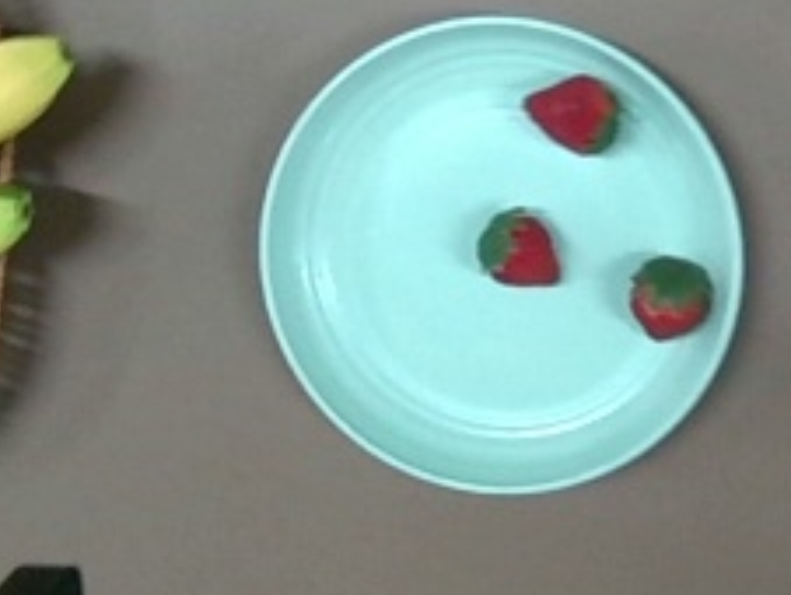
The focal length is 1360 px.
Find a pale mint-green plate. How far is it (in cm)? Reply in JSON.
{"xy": [477, 383], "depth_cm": 58.1}
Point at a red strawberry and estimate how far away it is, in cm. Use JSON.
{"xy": [579, 110], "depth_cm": 54.1}
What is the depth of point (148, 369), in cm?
60.4
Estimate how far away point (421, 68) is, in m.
0.56
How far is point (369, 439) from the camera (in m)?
0.57
